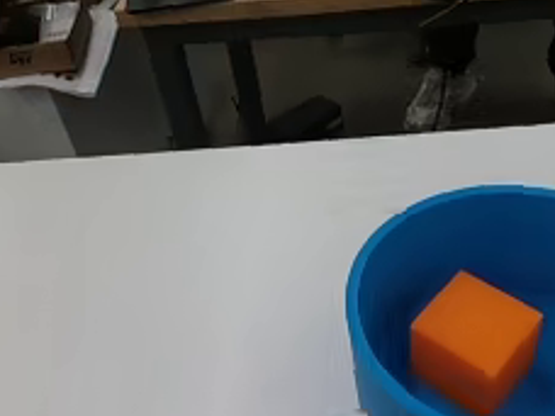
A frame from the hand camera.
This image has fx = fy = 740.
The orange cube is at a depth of 406mm.
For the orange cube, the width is 72mm.
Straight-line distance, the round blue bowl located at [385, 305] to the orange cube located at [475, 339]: 55mm.
